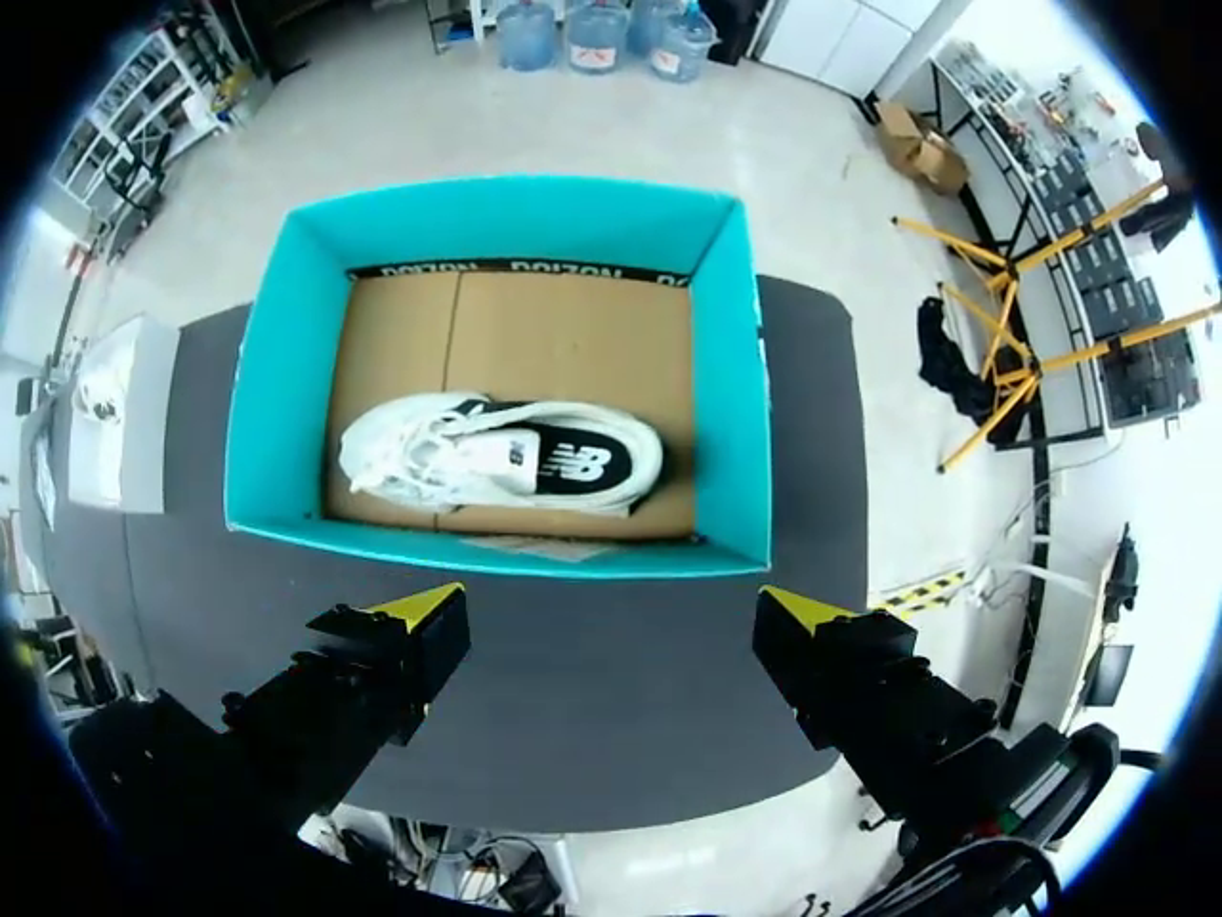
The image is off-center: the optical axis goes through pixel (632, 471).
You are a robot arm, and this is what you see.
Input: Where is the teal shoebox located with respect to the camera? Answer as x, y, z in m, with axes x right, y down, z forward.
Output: (0.040, -0.195, 0.326)
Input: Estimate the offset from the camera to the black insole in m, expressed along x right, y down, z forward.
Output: (-0.030, 0.007, 0.335)
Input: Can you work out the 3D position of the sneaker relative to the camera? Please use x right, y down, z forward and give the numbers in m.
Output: (-0.139, 0.002, 0.291)
